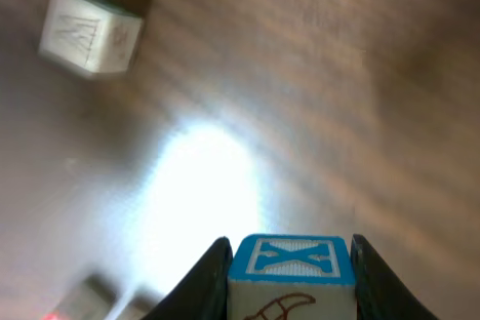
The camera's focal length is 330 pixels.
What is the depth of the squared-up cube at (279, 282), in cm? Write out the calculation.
Actual size ≈ 2.9 cm
Endpoints: (228, 282), (354, 282)
Size in the image = 354 - 228 = 126 px
Distance from the camera = focal length * actual size / size in the image = 330 * 2.9 / 126 = 7.6 cm
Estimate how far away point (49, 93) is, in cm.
19.9
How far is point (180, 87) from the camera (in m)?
0.187
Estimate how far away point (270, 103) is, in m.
0.182
